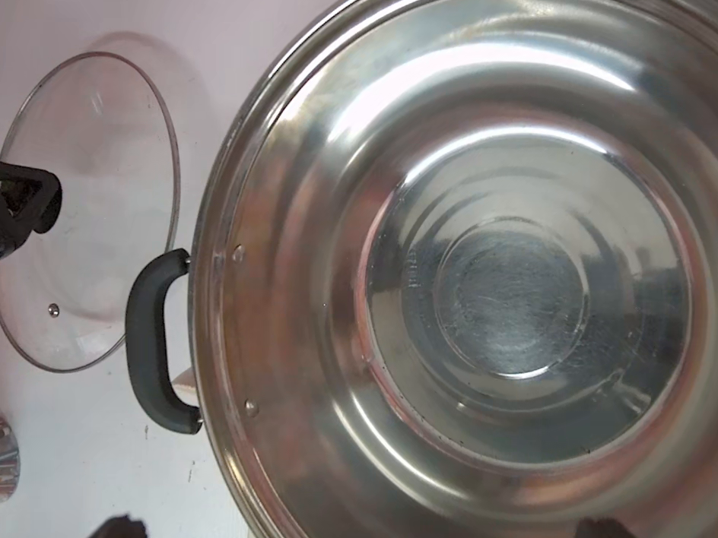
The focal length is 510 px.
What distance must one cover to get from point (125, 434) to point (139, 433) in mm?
17

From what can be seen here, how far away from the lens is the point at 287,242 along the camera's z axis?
0.936 ft

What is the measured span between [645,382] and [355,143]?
0.195 metres

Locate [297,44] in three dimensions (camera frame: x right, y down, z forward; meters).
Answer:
(-0.028, -0.095, 0.229)

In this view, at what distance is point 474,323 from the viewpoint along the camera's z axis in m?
0.309

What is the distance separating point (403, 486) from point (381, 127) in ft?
0.589

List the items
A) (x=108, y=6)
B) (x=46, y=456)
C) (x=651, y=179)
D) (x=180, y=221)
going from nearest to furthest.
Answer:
(x=651, y=179) < (x=180, y=221) < (x=108, y=6) < (x=46, y=456)

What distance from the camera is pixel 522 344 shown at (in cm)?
29.5

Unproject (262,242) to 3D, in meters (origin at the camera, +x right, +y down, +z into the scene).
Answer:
(-0.051, -0.014, 0.273)

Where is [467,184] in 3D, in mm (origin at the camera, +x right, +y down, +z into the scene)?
(65, -48, 306)

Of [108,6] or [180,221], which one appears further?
[108,6]

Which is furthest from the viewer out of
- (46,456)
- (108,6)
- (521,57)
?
(46,456)

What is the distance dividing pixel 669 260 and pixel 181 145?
0.359 metres

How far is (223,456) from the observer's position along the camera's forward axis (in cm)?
23.9

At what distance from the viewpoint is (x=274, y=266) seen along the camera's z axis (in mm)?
281

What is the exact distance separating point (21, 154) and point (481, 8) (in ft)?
1.679

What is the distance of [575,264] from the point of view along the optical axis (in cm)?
28.2

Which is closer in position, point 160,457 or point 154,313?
point 154,313

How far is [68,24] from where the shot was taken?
19.43 inches

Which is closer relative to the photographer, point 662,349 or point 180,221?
point 662,349

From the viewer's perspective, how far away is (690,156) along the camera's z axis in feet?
0.703

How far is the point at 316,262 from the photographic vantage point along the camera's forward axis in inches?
11.90

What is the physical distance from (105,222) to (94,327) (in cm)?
9.1
